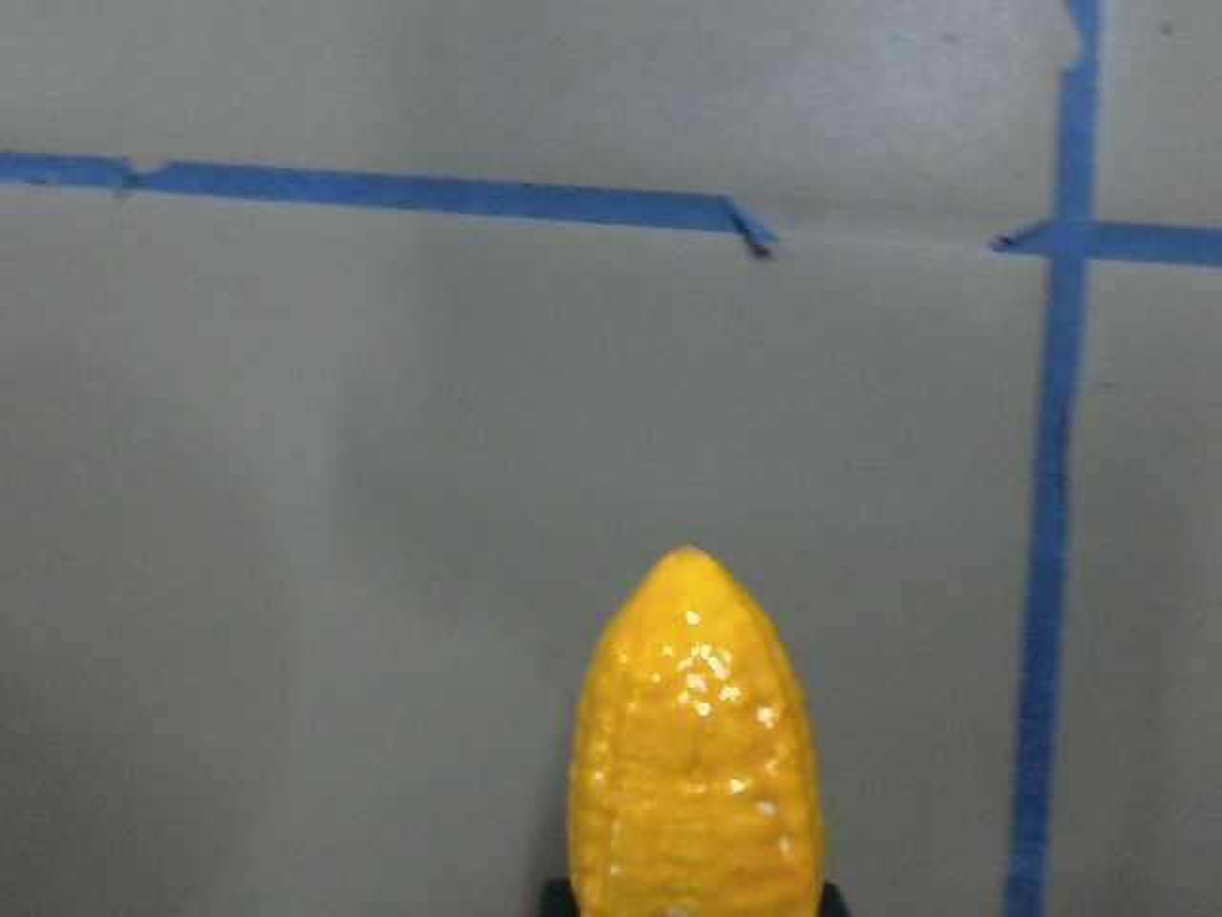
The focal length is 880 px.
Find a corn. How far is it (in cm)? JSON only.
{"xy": [694, 791], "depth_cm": 13.5}
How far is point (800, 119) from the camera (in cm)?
24.4
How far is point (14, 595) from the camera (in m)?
0.268
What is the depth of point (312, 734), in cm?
25.4
